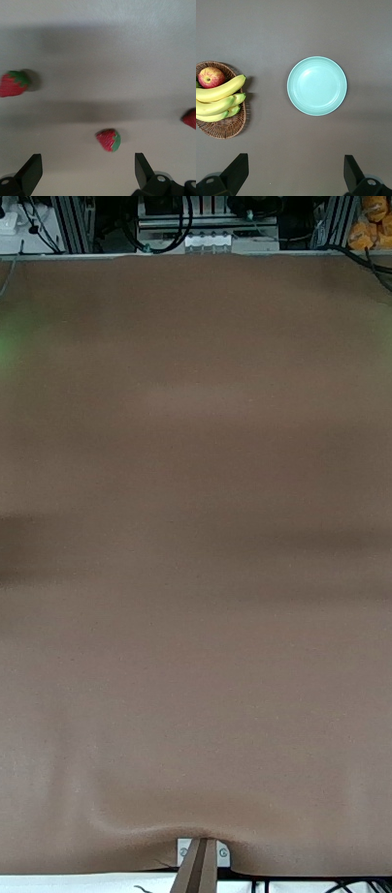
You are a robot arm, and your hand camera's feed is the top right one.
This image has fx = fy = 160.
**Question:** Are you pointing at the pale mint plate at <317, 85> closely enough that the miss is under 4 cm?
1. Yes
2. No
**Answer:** 2

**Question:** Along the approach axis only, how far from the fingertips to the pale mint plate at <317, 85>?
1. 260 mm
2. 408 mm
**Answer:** 2

